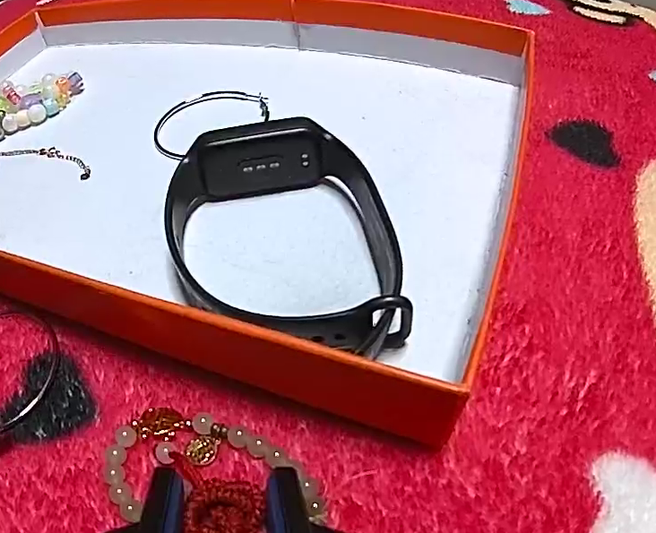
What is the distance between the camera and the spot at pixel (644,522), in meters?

0.109m.

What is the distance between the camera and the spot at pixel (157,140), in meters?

0.218m.

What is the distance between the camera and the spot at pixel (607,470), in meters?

0.120m.

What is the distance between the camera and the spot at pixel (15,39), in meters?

0.289m.

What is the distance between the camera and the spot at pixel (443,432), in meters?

0.118m.

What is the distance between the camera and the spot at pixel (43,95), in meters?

0.245m.

